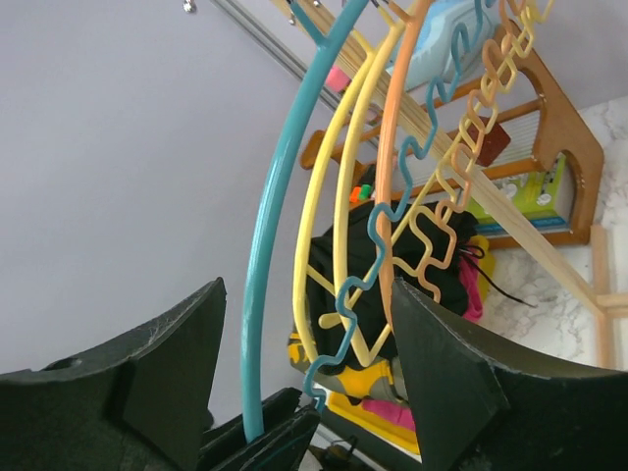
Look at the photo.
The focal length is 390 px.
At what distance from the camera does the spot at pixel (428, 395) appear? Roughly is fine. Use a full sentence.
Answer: Along the camera's viewing axis, the spot at pixel (428, 395) is 10 centimetres out.
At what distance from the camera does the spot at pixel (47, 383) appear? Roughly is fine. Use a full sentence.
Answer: Along the camera's viewing axis, the spot at pixel (47, 383) is 5 centimetres out.
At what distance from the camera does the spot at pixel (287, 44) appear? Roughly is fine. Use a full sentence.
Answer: Along the camera's viewing axis, the spot at pixel (287, 44) is 94 centimetres out.
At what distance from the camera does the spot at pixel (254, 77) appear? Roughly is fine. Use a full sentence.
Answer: Along the camera's viewing axis, the spot at pixel (254, 77) is 93 centimetres out.
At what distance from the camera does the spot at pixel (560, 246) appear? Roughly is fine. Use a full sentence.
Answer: Along the camera's viewing axis, the spot at pixel (560, 246) is 62 centimetres out.
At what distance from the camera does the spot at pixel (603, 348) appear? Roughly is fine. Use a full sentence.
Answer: Along the camera's viewing axis, the spot at pixel (603, 348) is 48 centimetres out.
